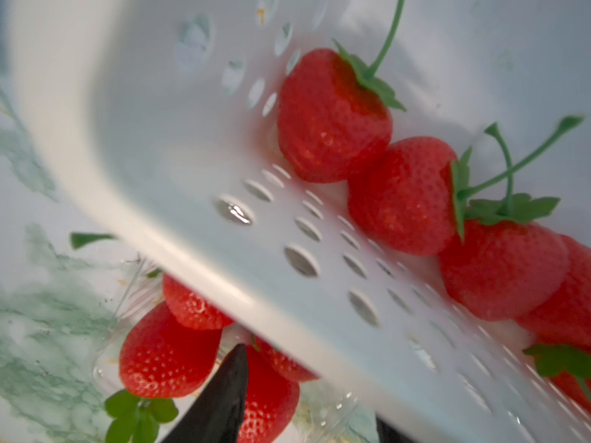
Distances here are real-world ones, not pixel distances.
### how far the spot at pixel column 581, row 45 from the spot at pixel column 441, row 251
Tell me briefly.
Around 9.3 cm, point to point.

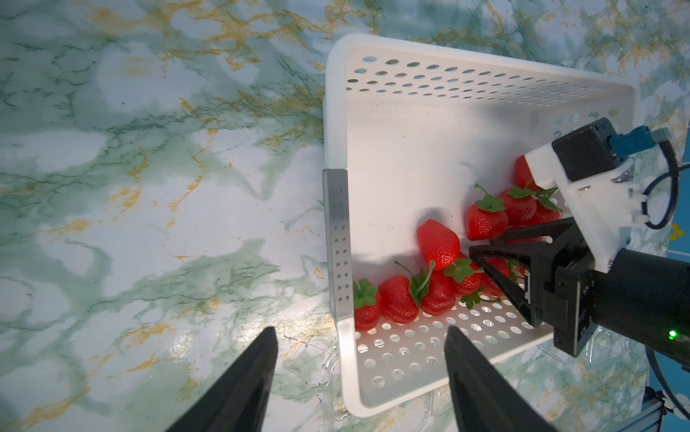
### how far the spot at pixel column 539, row 21 from the spot at pixel column 567, row 123
Tell me briefly.
Around 11.9 cm, point to point.

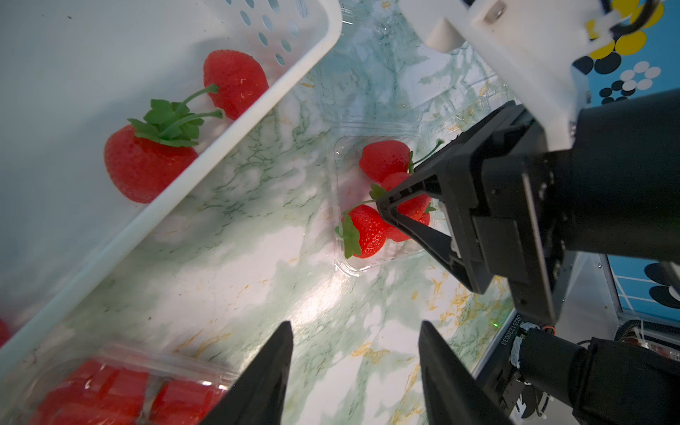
### how far the spot at pixel column 386, row 401 from the spot at pixel column 252, row 205
Tell me briefly.
Around 21.1 cm, point to point.

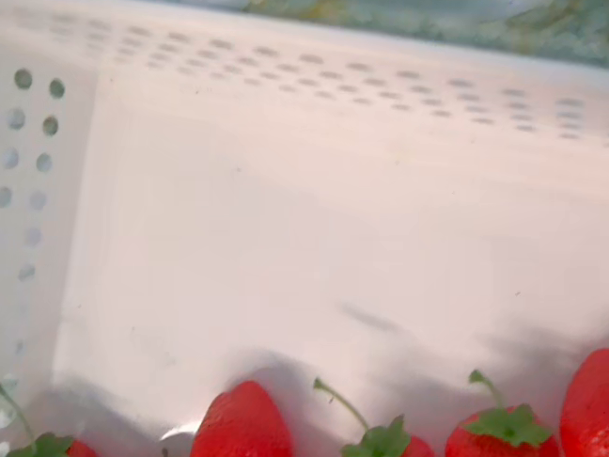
### how far the spot at pixel column 179, row 147 from the spot at pixel column 31, row 352
Tell me briefly.
Around 10.9 cm, point to point.

